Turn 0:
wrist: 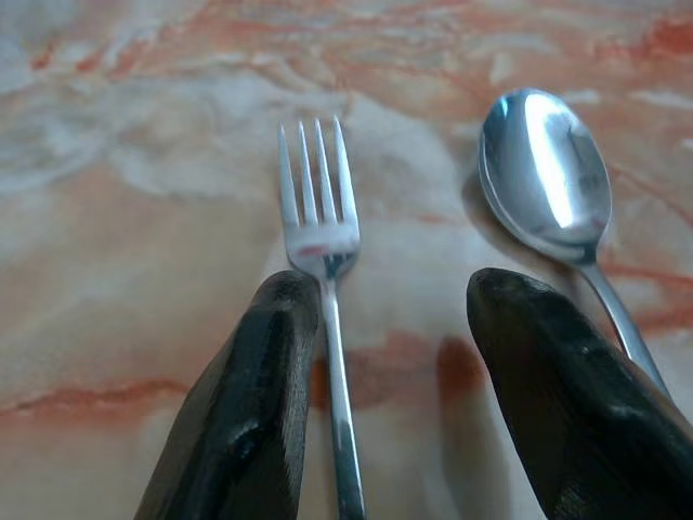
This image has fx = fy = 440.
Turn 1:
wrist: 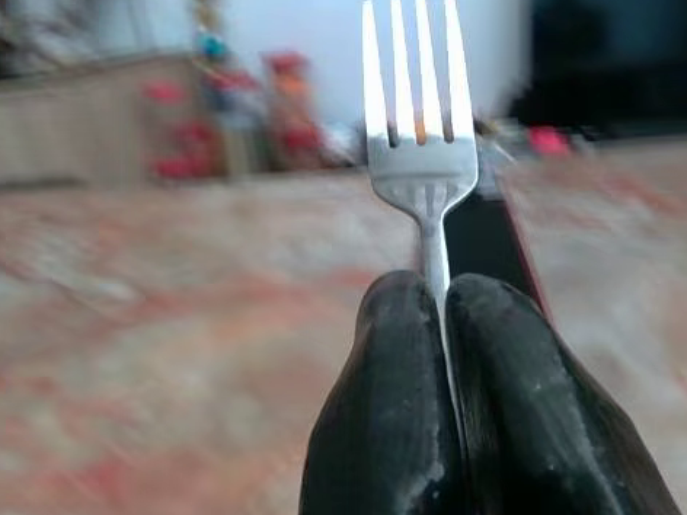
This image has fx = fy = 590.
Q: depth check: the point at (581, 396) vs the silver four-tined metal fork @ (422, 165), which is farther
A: silver four-tined metal fork @ (422, 165)
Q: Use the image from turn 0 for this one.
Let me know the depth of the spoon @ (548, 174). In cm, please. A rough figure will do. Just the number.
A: 12
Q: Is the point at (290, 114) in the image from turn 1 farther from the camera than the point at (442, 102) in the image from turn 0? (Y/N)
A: Y
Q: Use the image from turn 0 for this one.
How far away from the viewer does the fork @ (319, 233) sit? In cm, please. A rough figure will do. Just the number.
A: 12
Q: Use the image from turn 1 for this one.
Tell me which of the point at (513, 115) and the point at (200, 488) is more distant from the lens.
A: point at (513, 115)
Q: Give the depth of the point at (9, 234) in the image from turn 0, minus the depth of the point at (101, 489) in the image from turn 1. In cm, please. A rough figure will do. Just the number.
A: -15
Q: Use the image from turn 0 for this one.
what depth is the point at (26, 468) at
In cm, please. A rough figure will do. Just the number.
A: 9
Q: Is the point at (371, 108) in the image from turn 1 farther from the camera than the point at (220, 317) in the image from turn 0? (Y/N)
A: Y
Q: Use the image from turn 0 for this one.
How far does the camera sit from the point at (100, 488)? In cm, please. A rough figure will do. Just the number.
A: 9
